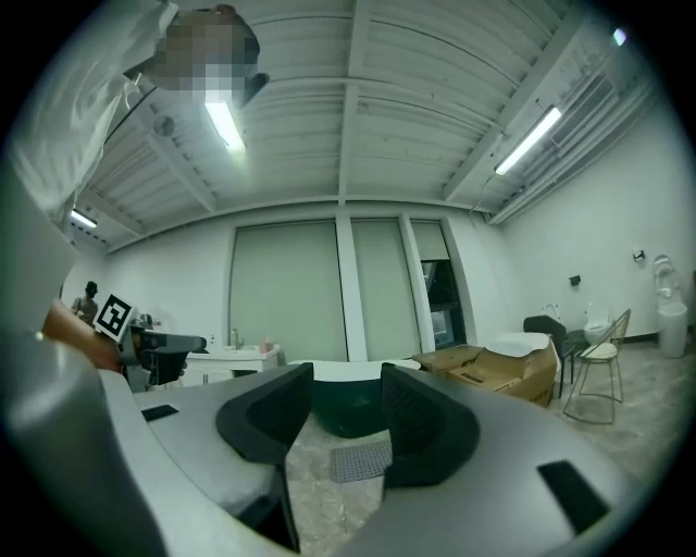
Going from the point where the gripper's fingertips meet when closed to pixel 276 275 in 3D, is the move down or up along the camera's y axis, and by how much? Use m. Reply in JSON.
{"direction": "up", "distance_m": 0.111}

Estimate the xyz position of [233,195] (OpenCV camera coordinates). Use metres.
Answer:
(-1.684, -1.191, 1.849)

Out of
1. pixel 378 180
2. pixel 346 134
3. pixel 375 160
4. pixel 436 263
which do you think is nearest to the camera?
pixel 346 134

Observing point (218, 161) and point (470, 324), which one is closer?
point (218, 161)

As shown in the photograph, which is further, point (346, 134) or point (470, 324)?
point (470, 324)

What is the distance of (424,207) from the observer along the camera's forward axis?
2.42m

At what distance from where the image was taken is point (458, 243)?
232.6 centimetres

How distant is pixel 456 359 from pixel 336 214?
2263 millimetres

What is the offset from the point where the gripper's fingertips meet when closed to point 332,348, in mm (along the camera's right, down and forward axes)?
(-251, 785, 1801)

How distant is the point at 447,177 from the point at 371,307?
219.3 centimetres

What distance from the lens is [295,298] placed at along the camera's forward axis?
2.01 m

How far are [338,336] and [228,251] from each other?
1.89 m

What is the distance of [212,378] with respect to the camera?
111.0cm

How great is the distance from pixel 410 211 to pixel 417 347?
1.99m

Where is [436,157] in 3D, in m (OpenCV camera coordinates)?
(1.056, -1.563, 1.665)

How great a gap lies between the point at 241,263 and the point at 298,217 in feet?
3.41

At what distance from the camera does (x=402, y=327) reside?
2.08 meters

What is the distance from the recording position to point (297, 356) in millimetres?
1833

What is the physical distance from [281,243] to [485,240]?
339.2cm

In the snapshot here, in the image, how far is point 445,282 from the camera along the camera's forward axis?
2.44 metres

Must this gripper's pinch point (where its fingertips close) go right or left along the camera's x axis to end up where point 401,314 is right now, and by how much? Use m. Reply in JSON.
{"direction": "right", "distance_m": 0.657}

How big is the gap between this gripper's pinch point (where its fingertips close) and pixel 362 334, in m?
1.88

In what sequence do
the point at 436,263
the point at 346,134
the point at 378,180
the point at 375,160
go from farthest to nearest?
1. the point at 436,263
2. the point at 378,180
3. the point at 375,160
4. the point at 346,134

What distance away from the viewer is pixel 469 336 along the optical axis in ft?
6.96

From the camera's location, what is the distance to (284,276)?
2064 millimetres

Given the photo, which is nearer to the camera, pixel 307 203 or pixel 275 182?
pixel 275 182

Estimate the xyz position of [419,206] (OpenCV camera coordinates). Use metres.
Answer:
(1.058, -1.191, 2.405)
